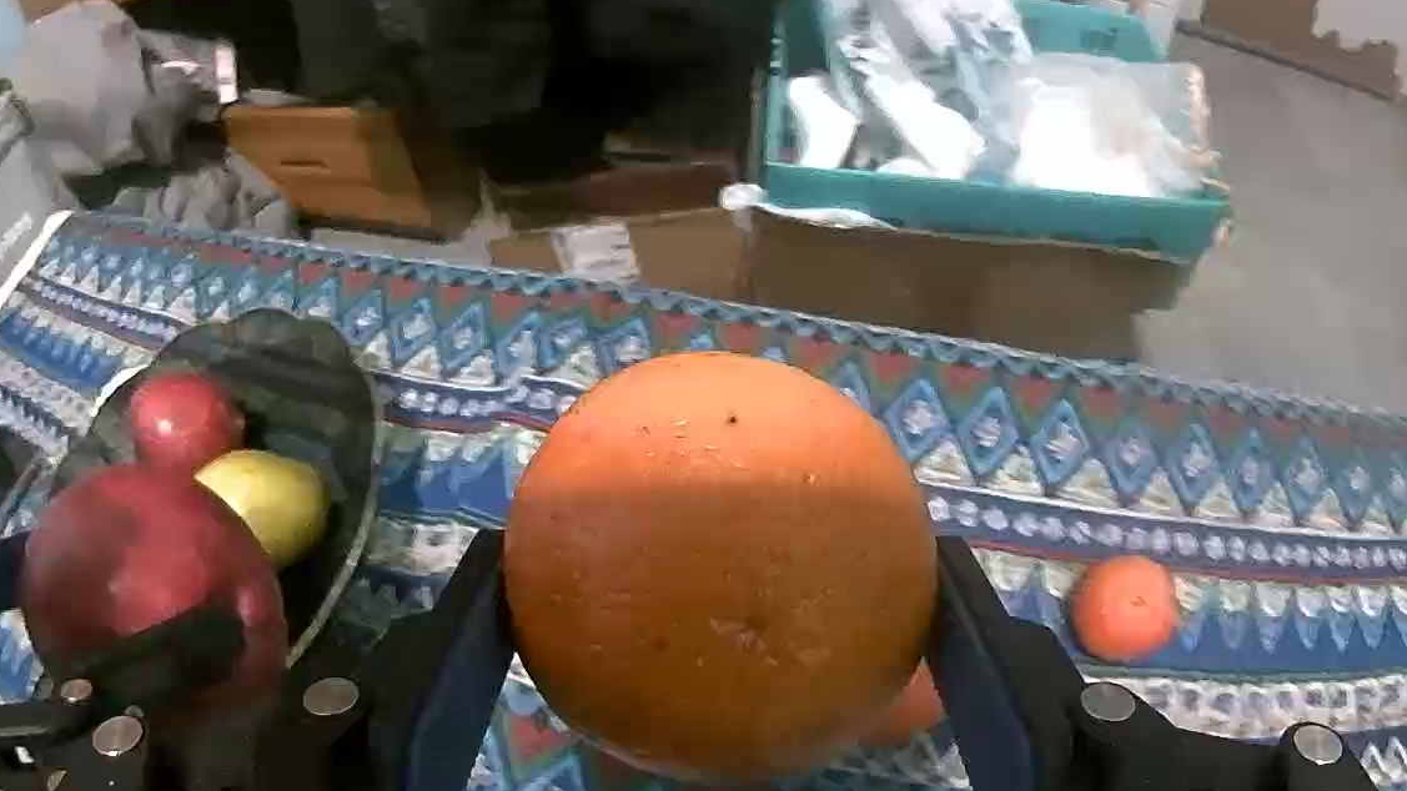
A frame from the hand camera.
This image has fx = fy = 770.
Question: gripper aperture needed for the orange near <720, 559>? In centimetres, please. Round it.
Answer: 6 cm

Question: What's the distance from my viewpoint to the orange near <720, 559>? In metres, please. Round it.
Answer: 0.09 m

